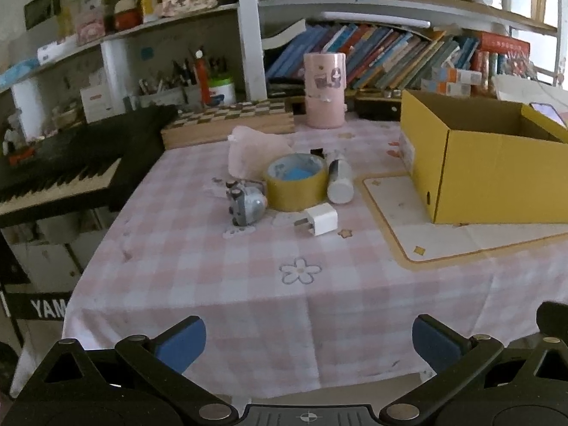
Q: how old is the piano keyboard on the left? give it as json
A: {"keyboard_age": null, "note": "can't tell from a photo"}
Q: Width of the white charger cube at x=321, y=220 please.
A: 3.3 centimetres
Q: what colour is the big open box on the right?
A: yellow
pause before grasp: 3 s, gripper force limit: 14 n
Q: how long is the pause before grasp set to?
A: the pause before grasp is set to 3 s.
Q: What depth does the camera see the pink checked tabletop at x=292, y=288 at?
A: 29.4 centimetres
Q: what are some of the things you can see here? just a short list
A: keyboard, books, tape roll, open box, charger, tablecloth
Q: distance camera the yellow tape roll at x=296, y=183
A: 37.6 centimetres
